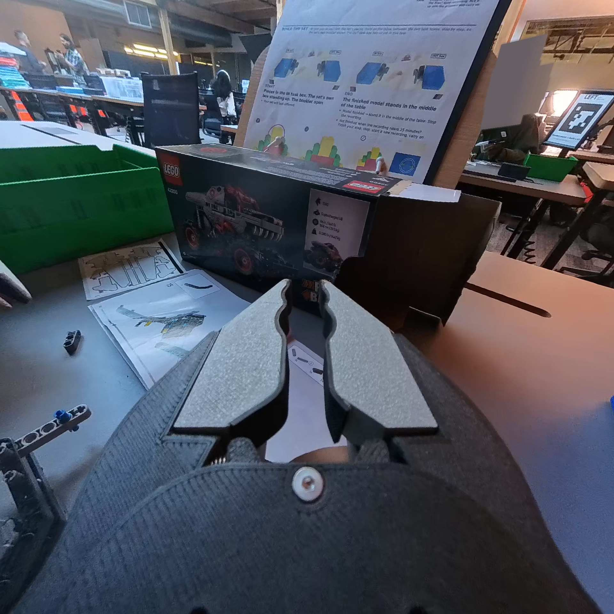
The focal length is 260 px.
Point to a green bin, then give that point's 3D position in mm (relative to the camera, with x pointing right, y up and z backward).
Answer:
(66, 199), at (-291, 130, -312)

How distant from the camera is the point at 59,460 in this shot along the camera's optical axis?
6.56 inches

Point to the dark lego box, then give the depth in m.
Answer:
(265, 226), 0.268 m

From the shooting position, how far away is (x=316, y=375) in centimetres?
23.2

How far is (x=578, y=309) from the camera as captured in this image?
35.7 cm

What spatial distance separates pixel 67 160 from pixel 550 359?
75.7cm

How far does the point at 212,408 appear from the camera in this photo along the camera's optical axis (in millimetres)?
68

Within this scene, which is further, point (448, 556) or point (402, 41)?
point (402, 41)

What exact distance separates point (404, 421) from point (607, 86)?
7.03 m

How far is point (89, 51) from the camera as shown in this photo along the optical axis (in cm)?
475.9

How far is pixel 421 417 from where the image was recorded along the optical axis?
0.07 metres

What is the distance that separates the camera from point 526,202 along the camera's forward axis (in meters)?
1.27

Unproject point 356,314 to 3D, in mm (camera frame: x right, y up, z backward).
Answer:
(20, -3, -105)

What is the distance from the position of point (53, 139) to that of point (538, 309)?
5.275 feet

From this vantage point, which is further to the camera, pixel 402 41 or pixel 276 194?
pixel 402 41

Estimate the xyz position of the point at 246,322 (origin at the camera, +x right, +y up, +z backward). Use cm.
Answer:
(-2.4, -0.6, -10.0)

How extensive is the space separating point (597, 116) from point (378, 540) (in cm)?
256.7

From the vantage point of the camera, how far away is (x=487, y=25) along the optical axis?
0.28 meters

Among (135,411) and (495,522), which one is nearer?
(495,522)
